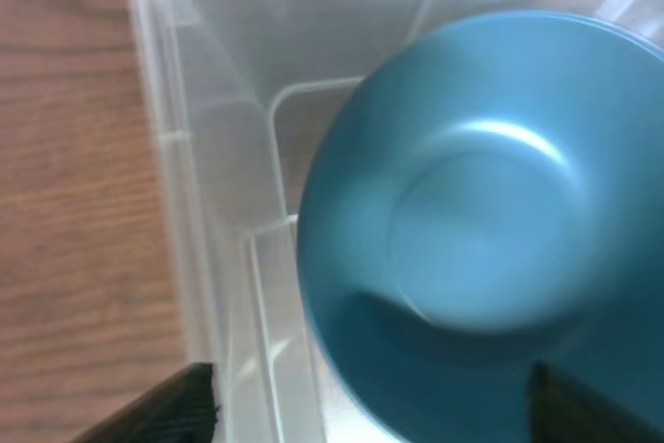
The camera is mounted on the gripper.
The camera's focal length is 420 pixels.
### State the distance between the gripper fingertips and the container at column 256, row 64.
0.201 meters

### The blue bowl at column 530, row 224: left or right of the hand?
right

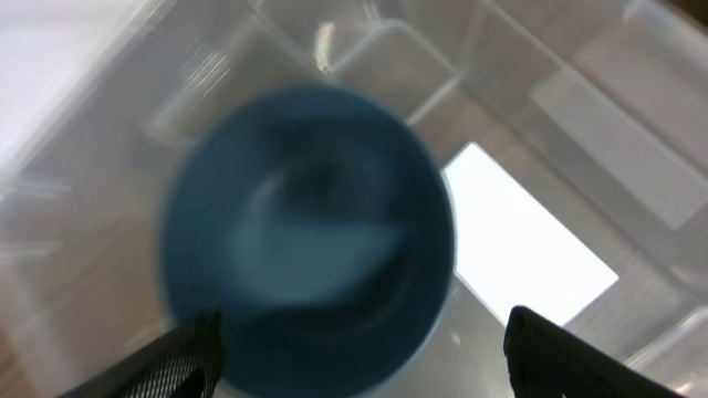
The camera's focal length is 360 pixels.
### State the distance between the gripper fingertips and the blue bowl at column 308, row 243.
0.137 meters

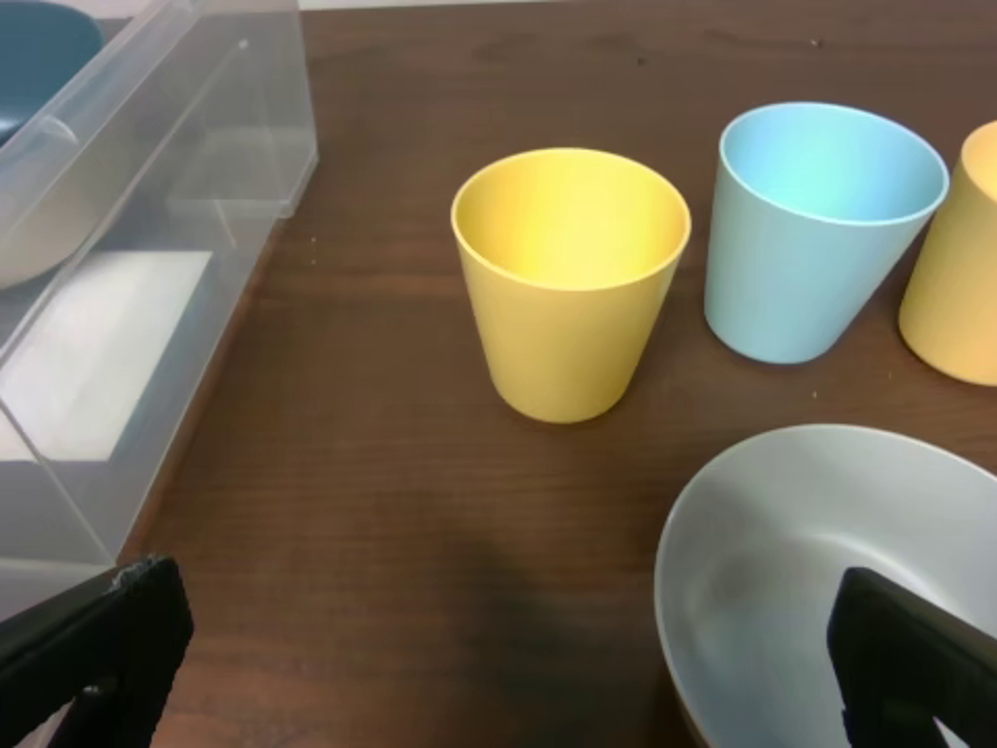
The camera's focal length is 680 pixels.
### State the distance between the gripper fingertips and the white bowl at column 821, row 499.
0.161 meters

